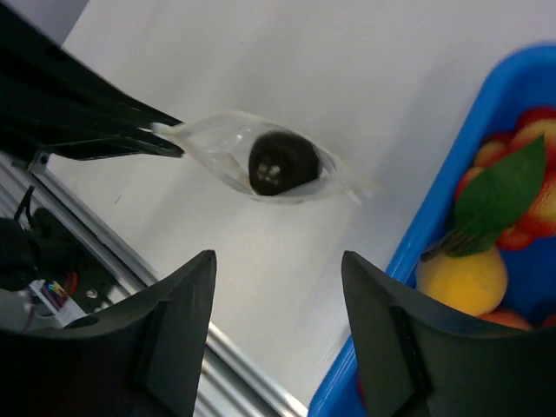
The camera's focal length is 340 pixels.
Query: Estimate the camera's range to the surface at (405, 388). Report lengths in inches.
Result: 2.8 in
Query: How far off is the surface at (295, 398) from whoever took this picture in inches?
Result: 16.4 in
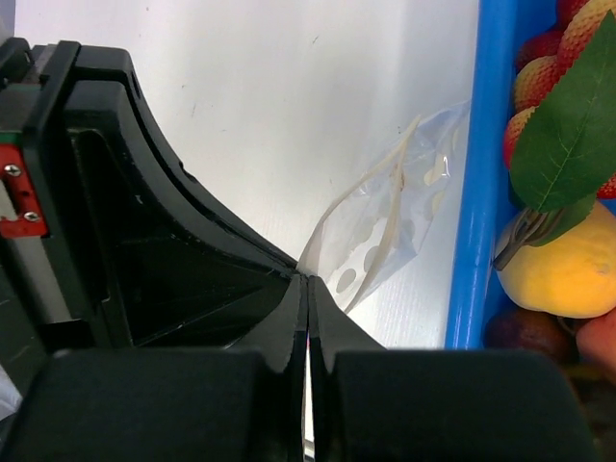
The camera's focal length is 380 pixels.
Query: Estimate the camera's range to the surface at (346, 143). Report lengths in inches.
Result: 13.8 in
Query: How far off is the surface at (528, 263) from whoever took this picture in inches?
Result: 9.2 in
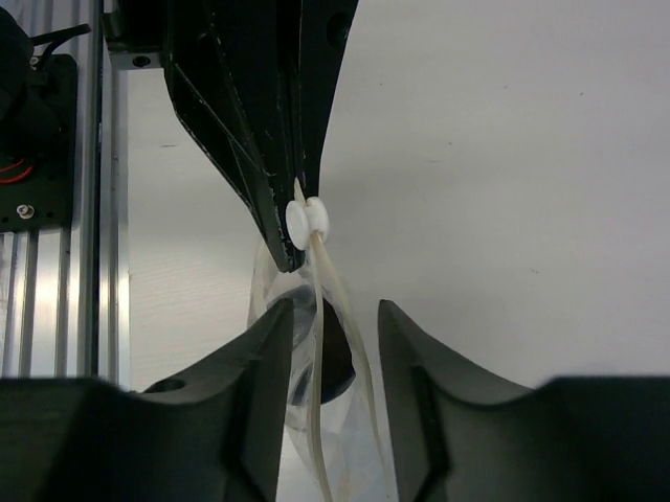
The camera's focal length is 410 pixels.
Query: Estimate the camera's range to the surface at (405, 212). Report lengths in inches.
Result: 16.5 in
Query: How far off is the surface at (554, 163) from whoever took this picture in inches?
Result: 17.6 in
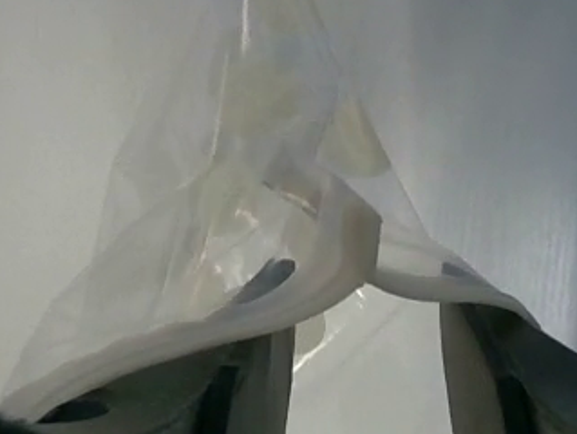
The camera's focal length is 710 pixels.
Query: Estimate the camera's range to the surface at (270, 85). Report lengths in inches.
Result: 10.5 in
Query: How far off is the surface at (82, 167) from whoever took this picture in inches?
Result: 12.2 in
